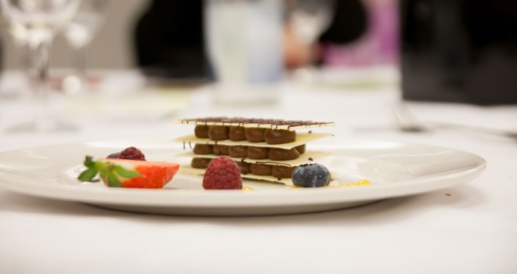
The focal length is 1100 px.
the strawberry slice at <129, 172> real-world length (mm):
46
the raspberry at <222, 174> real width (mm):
19
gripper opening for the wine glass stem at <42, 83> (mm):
10
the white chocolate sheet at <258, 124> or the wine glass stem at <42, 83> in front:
white chocolate sheet
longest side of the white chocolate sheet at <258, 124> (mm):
93
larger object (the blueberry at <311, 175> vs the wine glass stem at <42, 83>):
wine glass stem
